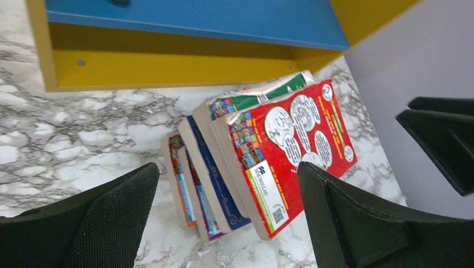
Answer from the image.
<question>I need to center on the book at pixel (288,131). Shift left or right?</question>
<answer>The book at pixel (288,131)? right.</answer>
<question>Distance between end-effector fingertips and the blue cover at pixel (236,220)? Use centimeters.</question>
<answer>My estimate: 15.6 centimeters.</answer>
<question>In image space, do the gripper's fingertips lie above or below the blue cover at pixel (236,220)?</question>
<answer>In the photo, the gripper's fingertips are above the blue cover at pixel (236,220).</answer>
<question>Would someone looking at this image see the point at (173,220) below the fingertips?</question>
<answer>Yes.</answer>
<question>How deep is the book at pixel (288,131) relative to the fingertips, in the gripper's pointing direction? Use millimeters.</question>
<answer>I'd say 100 millimeters.</answer>
